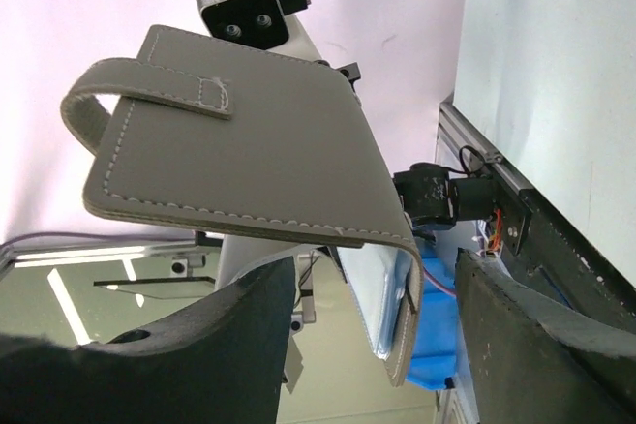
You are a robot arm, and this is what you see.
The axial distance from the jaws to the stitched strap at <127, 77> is 32 mm.
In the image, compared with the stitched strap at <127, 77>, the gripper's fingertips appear lower.
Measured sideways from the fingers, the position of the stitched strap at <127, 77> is 78 mm left.
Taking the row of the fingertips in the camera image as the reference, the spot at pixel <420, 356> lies below it.
